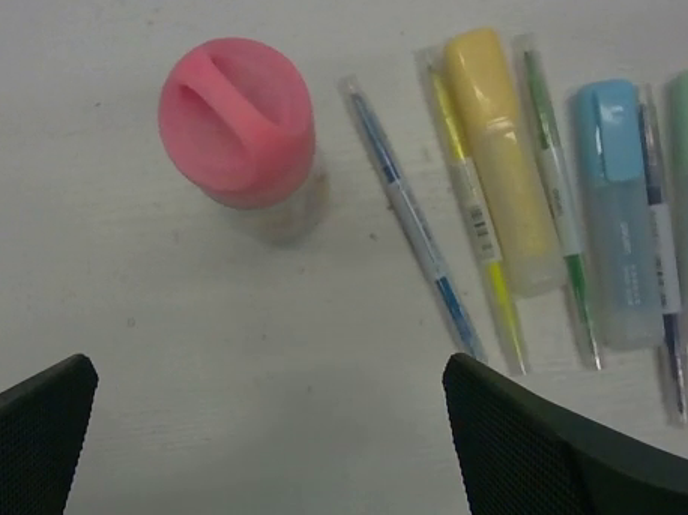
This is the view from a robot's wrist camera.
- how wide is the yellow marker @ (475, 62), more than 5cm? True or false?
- False
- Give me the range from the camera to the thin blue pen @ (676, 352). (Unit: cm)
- I'd say 26.1cm.
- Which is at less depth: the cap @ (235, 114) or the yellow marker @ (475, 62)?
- That's the cap.
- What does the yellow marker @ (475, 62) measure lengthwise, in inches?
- Roughly 4.6in at its longest.
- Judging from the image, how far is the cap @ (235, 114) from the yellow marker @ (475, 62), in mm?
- About 151mm.
